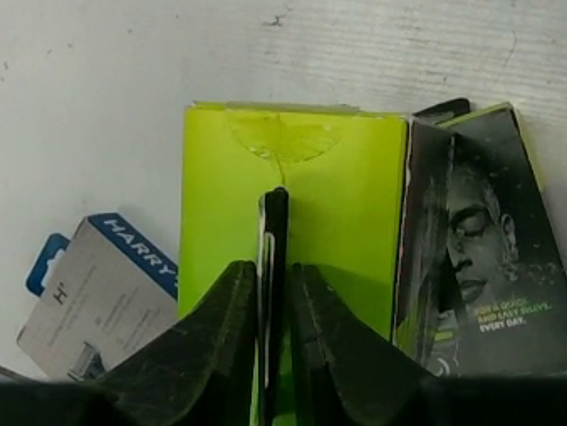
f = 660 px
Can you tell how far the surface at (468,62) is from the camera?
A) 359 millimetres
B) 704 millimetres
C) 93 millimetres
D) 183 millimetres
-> A) 359 millimetres
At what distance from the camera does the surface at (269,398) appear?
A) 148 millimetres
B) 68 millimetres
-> A) 148 millimetres
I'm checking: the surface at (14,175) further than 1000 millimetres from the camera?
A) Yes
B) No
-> B) No
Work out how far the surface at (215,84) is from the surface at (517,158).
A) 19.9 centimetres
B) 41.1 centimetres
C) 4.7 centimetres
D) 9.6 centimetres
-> A) 19.9 centimetres
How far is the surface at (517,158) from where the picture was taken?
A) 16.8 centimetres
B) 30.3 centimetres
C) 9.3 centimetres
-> B) 30.3 centimetres
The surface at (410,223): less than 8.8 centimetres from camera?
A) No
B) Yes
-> A) No
